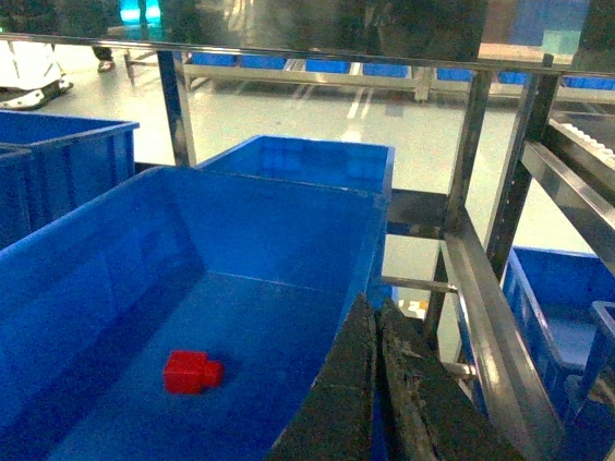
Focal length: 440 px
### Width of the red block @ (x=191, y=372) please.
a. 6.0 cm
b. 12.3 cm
a.

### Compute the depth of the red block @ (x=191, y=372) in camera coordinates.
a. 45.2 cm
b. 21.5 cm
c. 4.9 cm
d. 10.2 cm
a.

